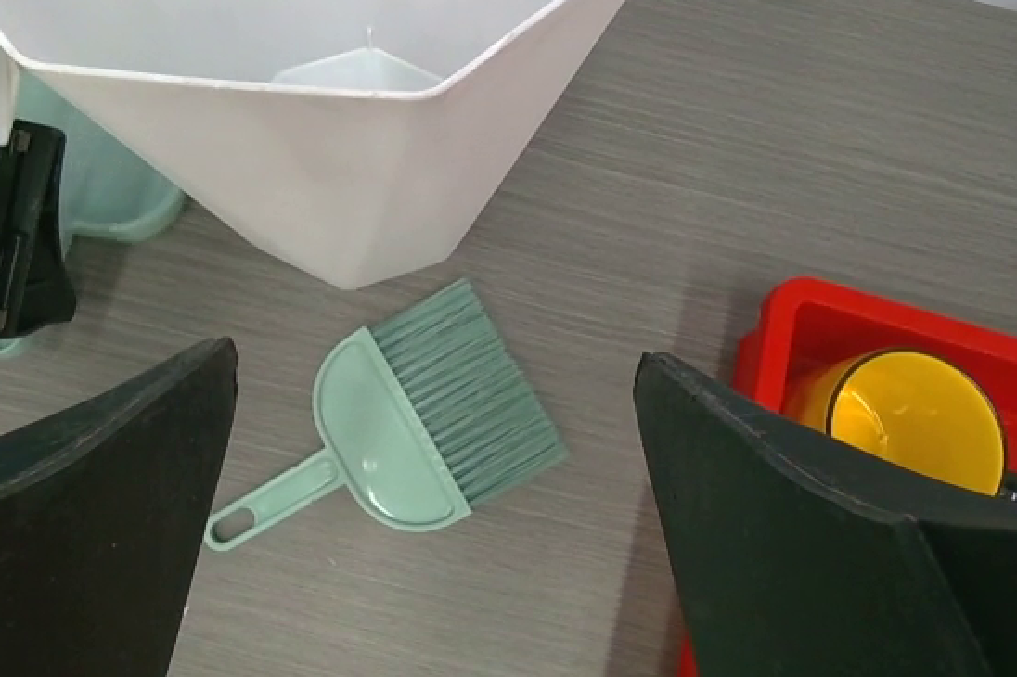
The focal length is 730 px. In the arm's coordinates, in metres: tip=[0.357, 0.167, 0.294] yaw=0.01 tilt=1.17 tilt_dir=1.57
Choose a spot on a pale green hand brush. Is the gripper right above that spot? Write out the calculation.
Pale green hand brush: pixel (433, 423)
Spot straight below the gripper: (426, 450)
Gap right in the picture ≈ 0.003 m
Gap up in the picture ≈ 0.015 m
Picture right, in the arm's axes = (cos(yaw), sin(yaw)) = (cos(0.01), sin(0.01)) = (1.000, 0.010)
Picture up, in the arm's axes = (-sin(yaw), cos(yaw)) = (-0.010, 1.000)
Move = gap right × picture right + gap up × picture up = 0.003 × (1.000, 0.010) + 0.015 × (-0.010, 1.000) = (0.003, 0.015) m
Goal = tip + move = (0.357, 0.167) + (0.003, 0.015) = (0.360, 0.182) m
Length of the move = √(0.003² + 0.015²) = 0.015 m
Lined up (within 0.02 m)? 0.015 < 0.02, so yes
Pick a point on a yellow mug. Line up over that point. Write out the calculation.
Yellow mug: pixel (902, 407)
Spot straight below the gripper: (426, 450)
Gap right in the picture ≈ 0.255 m
Gap up in the picture ≈ 0.020 m
Picture right, in the arm's axes = (cos(yaw), sin(yaw)) = (cos(0.01), sin(0.01)) = (1.000, 0.010)
Picture up, in the arm's axes = (-sin(yaw), cos(yaw)) = (-0.010, 1.000)
Move = gap right × picture right + gap up × picture up = 0.255 × (1.000, 0.010) + 0.020 × (-0.010, 1.000) = (0.255, 0.023) m
Goal = tip + move = (0.357, 0.167) + (0.255, 0.023) = (0.612, 0.190) m
Length of the move = √(0.255² + 0.023²) = 0.256 m
Lined up already (within 0.02 m)? 0.256 ≥ 0.02, so no
